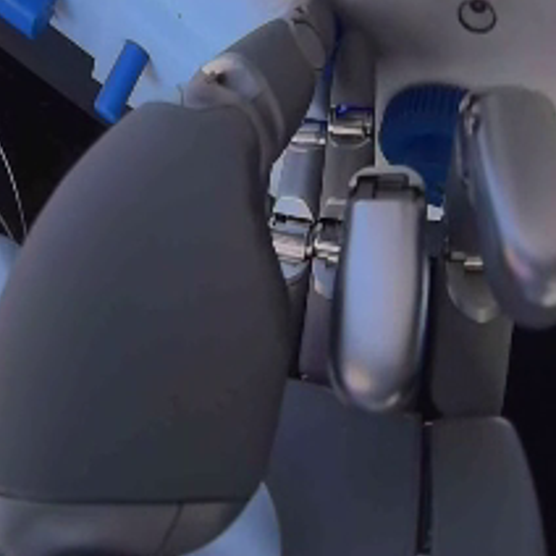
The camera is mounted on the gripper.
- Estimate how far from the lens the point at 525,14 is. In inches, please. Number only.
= 2.9
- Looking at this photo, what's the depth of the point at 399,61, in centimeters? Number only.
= 11.7
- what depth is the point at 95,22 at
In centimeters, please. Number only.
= 18.3
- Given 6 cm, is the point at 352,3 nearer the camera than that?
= no
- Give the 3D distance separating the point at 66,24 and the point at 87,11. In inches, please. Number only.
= 2.2
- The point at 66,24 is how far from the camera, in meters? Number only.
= 0.210
